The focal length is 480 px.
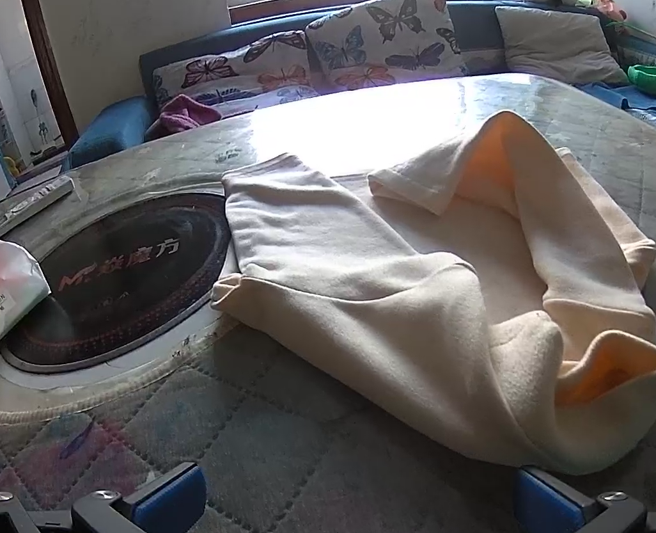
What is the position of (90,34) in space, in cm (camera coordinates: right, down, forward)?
(-102.6, -105.1, 170.7)

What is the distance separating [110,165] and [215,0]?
62.76 inches

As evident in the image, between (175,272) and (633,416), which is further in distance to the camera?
(175,272)

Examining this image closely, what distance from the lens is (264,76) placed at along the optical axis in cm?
176.3

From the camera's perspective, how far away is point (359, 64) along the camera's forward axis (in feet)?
5.978

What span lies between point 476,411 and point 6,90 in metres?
4.708

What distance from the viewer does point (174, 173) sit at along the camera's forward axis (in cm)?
50.5

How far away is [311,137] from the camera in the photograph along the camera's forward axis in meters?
0.521

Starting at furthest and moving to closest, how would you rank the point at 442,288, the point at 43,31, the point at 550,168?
the point at 43,31 → the point at 550,168 → the point at 442,288

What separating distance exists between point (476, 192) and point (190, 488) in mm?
280

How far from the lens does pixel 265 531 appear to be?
0.164 meters

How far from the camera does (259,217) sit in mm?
350

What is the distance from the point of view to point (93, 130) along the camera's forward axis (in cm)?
139.3

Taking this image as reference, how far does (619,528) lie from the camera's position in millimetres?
69

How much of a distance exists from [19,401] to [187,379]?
0.422ft

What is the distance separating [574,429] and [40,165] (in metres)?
4.371

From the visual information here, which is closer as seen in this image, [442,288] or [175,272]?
[442,288]

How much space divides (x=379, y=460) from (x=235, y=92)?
1.768 m

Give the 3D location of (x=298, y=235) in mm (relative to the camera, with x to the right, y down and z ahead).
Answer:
(-20, -22, 327)

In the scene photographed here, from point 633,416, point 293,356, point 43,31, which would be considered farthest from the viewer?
point 43,31

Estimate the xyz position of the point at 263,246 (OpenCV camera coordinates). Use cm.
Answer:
(-4.3, -1.4, 31.7)

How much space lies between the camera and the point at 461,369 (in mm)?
169

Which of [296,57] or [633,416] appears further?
[296,57]
